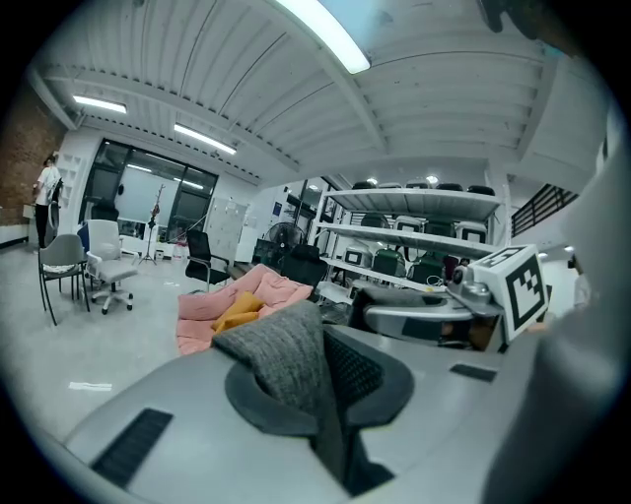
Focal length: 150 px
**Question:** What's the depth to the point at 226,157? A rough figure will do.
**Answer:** 3.3 m

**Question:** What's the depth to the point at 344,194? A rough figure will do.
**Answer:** 1.8 m

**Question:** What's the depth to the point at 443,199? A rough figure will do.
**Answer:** 1.1 m

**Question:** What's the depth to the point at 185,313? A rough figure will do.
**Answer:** 0.8 m

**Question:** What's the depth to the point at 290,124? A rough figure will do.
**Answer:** 1.9 m

